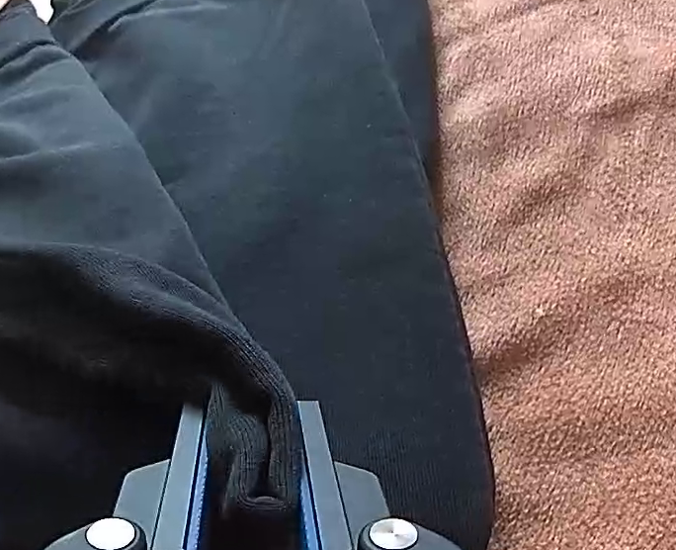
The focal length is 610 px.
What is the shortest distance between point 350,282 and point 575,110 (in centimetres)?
10.1

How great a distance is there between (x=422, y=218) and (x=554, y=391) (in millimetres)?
62

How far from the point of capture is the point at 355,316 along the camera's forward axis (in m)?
0.172

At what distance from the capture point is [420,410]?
0.507 feet

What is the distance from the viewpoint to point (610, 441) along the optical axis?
0.486 ft

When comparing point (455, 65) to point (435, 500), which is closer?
point (435, 500)

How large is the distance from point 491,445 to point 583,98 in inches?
4.81

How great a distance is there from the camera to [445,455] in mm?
147

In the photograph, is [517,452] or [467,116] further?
[467,116]

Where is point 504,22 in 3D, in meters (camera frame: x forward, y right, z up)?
(0.234, 0.070, 0.100)

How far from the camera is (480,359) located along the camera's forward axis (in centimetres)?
17.2

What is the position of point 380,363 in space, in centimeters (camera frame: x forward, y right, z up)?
(16.3, 1.1, -2.3)

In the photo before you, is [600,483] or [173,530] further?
[600,483]

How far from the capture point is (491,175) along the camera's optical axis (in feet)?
0.661

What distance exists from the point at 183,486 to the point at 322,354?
0.077 metres

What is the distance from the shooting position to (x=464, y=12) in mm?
245

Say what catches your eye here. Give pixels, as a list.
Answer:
- black garment (256, 146)

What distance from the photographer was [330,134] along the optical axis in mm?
203
